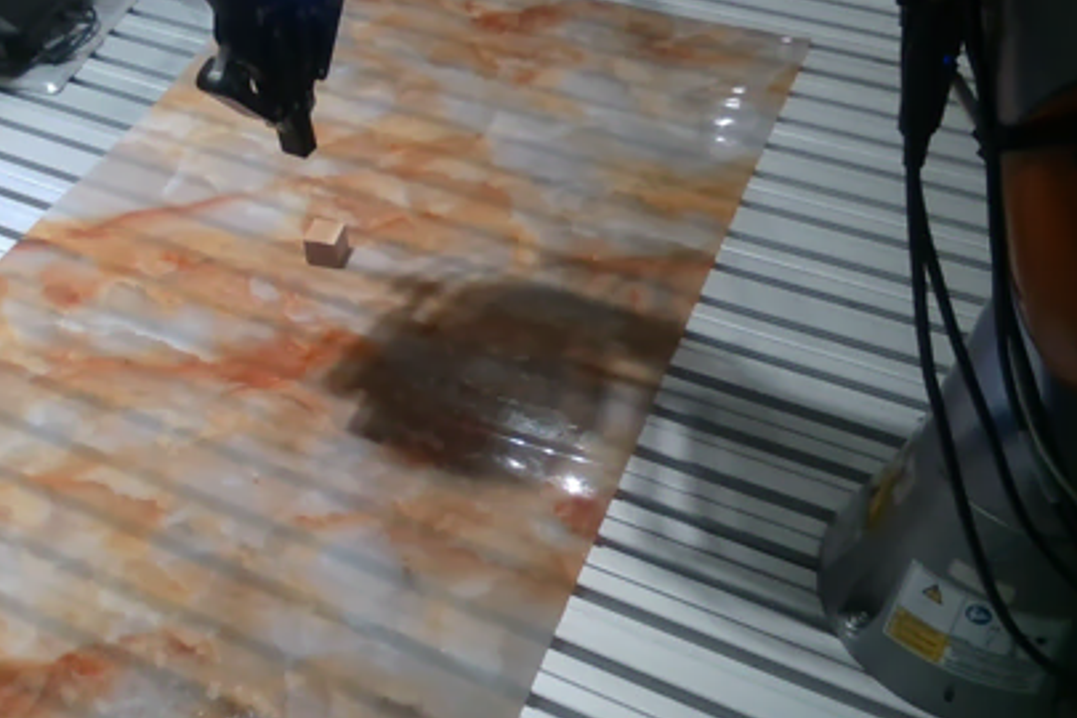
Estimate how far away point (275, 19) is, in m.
0.76
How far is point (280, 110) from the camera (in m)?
0.80
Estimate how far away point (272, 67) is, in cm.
77.5
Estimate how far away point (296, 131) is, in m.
0.82
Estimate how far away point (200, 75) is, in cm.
74.6
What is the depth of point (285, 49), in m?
0.77
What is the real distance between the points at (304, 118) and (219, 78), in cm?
9.3
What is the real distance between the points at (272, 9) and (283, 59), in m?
0.03
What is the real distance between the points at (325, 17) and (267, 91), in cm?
6.2
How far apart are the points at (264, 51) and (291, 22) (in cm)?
2.9
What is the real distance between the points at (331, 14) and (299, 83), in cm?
5.0
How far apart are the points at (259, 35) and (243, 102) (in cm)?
4.1
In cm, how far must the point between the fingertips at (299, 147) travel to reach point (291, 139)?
2.2
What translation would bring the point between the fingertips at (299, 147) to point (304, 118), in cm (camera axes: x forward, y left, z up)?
-1.9, -0.6, 1.6
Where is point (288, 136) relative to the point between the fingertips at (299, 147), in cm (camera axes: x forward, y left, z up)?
-2.6, 0.4, 0.2
